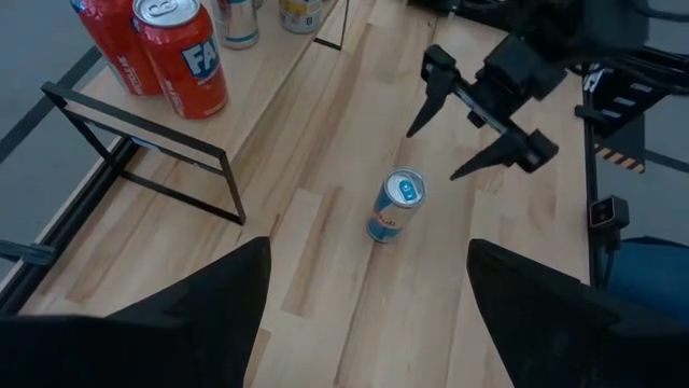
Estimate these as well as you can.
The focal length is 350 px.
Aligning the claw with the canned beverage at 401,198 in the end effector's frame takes 51 mm to the right and 82 mm down.
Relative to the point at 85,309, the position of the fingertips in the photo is higher.
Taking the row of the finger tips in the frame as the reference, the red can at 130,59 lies above it.
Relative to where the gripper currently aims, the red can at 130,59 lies 225 mm to the left and 67 mm up.
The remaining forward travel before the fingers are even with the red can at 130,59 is 270 mm.
